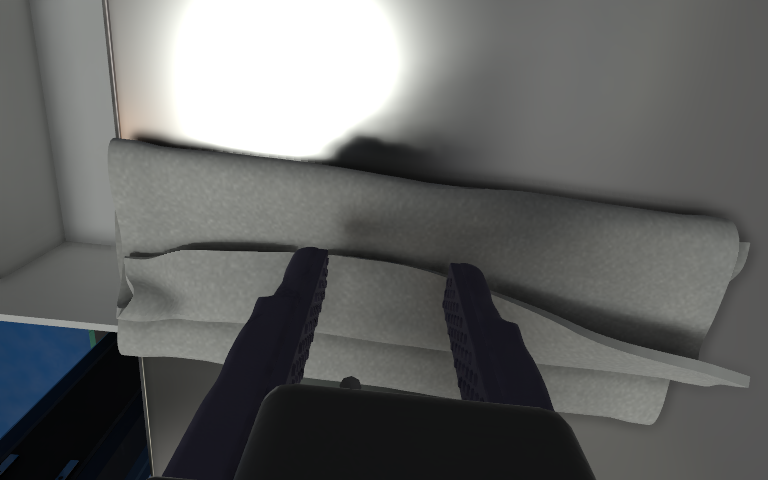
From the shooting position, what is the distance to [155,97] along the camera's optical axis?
0.656 ft

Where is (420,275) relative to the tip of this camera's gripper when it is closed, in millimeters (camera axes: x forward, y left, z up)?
(34, -14, -2)

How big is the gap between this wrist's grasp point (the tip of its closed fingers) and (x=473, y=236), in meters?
0.051

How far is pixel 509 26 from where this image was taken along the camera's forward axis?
18.7cm

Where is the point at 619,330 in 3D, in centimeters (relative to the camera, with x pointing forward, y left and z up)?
(21.9, -10.6, -4.1)

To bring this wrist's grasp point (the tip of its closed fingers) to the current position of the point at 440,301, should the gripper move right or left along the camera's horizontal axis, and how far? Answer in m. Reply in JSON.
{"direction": "right", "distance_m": 0.023}

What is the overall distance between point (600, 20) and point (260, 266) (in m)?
0.164

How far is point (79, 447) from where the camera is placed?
2.078ft

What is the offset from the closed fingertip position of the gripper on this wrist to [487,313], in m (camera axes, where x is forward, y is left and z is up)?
(-0.035, -0.027, -0.007)

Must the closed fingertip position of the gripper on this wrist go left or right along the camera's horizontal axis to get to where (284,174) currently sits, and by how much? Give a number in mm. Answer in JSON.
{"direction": "left", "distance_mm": 41}

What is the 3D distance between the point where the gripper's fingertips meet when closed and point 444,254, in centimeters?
4.6

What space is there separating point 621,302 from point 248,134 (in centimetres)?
17.6

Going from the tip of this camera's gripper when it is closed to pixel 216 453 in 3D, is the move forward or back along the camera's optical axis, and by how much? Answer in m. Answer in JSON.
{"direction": "back", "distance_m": 0.090}

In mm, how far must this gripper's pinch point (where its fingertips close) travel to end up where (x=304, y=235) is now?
52

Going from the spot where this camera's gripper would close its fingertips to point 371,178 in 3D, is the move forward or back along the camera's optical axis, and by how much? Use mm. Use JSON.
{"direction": "forward", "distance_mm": 30}

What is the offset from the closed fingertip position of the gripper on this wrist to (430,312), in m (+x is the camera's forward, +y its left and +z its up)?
(0.036, -0.019, -0.017)

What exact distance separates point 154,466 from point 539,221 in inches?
9.76

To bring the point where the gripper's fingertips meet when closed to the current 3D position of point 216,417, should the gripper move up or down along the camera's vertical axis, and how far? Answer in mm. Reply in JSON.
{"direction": "down", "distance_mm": 19}

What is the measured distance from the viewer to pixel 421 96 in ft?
0.647

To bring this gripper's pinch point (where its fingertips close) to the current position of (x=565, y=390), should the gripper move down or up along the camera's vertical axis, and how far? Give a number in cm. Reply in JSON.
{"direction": "down", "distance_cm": 5.8}
